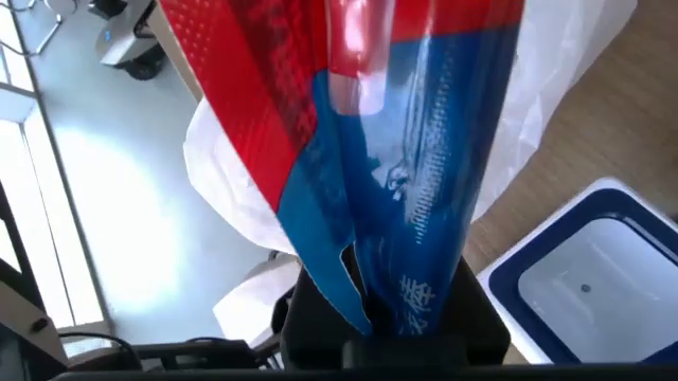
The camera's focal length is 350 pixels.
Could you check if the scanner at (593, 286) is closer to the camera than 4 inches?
No

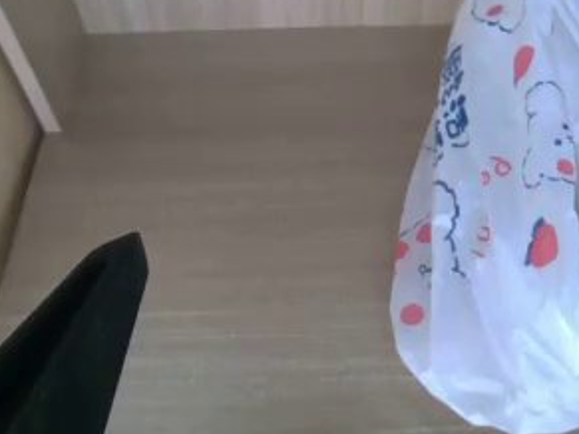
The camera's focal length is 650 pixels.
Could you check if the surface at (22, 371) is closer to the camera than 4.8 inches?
Yes

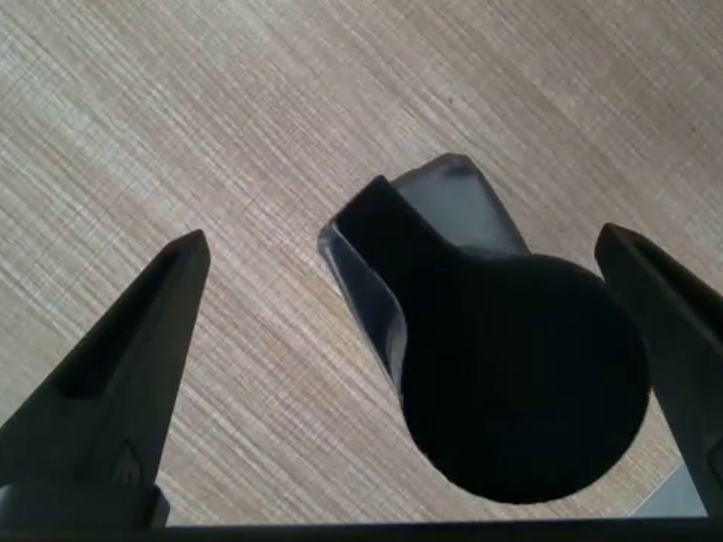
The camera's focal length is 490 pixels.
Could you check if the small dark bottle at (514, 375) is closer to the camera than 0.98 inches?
No

